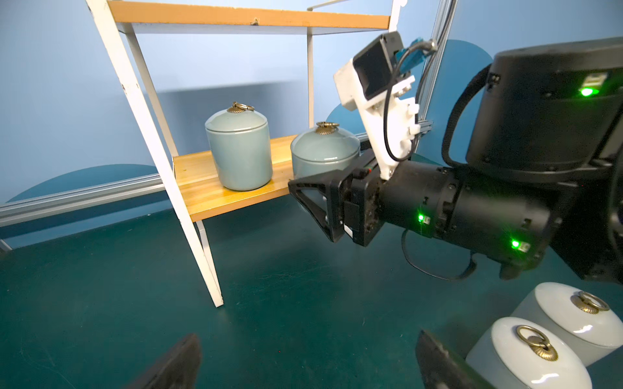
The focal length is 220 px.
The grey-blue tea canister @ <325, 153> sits 16.1 cm from the gripper's fingertips.
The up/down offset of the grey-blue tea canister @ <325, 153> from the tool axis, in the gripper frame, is 3.8 cm up.
